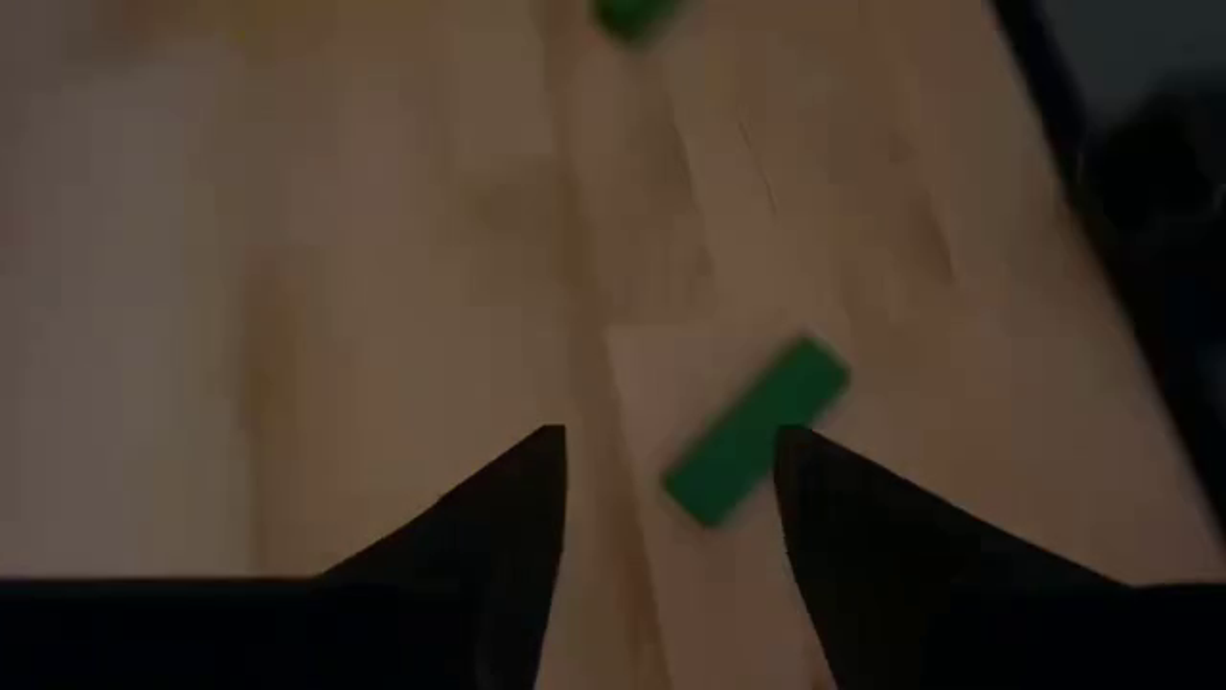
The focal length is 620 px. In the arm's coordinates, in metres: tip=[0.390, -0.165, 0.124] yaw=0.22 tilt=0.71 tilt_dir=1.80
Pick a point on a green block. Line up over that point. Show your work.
Green block: at (753, 432)
Spot straight below the gripper: (651, 522)
Error right in the image ≈ 0.036 m
Error up in the image ≈ 0.028 m
Image right, in the arm's axes = (cos(yaw), sin(yaw)) = (cos(0.22), sin(0.22)) = (0.976, 0.218)
Image up, in the arm's axes = (-sin(yaw), cos(yaw)) = (-0.218, 0.976)
Move = error right · image right + error up · image up = 0.036 · (0.976, 0.218) + 0.028 · (-0.218, 0.976) = (0.029, 0.035) m
Goal = tip + move = (0.390, -0.165) + (0.029, 0.035) = (0.419, -0.130) m
Distance to move = √(0.029² + 0.035²) = 0.045 m
Lined up before the move (within 0.02 m)? 0.045 ≥ 0.02, so no
